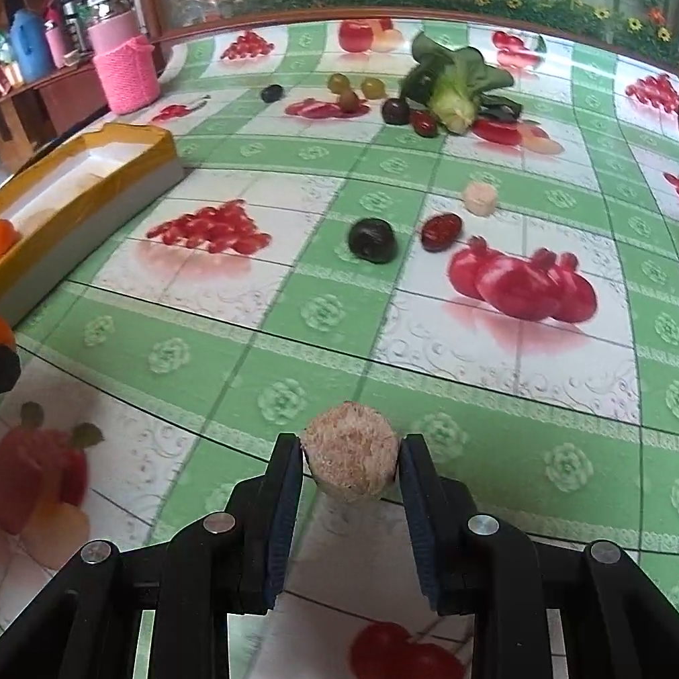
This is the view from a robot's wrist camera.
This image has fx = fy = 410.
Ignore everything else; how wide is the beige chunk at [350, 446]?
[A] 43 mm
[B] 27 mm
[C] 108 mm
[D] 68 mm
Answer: [B] 27 mm
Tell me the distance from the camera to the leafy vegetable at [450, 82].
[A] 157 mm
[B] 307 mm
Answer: [B] 307 mm
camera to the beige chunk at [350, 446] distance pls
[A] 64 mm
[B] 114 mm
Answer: [B] 114 mm
